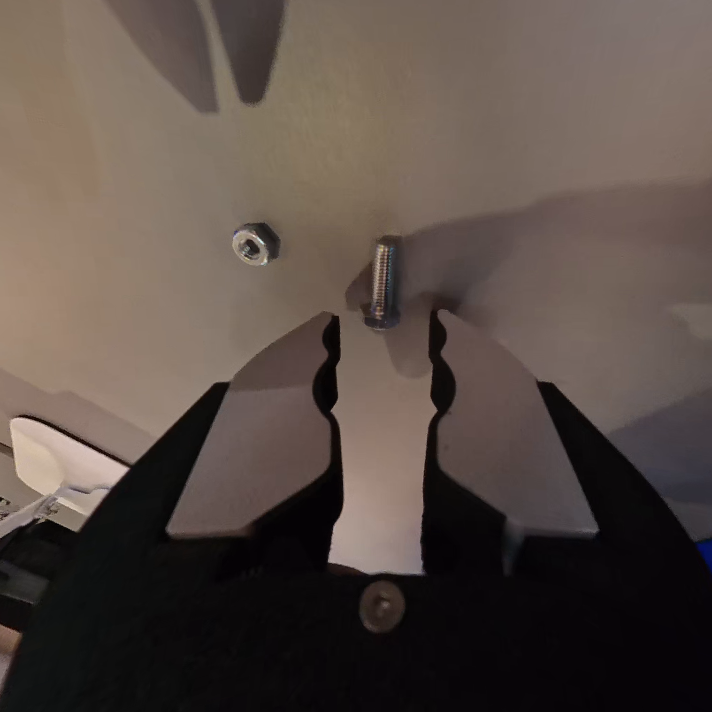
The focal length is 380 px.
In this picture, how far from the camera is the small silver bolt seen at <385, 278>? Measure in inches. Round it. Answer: Roughly 5 in.
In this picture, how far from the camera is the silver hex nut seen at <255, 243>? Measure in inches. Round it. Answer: Roughly 6 in.
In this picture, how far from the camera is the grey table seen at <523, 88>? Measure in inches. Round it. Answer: Roughly 4 in.
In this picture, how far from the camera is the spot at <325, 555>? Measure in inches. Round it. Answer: Roughly 12 in.
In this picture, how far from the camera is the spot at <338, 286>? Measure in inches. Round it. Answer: Roughly 6 in.
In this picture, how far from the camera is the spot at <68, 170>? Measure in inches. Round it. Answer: Roughly 6 in.
